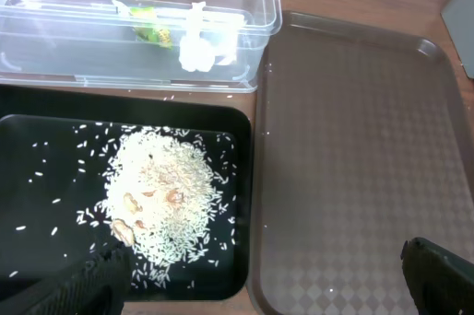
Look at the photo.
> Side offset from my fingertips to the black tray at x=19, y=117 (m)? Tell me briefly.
Best guess: 0.257 m to the left.
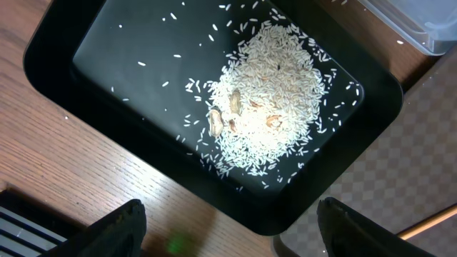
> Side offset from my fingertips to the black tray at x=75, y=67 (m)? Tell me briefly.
Best guess: 0.145 m to the left.
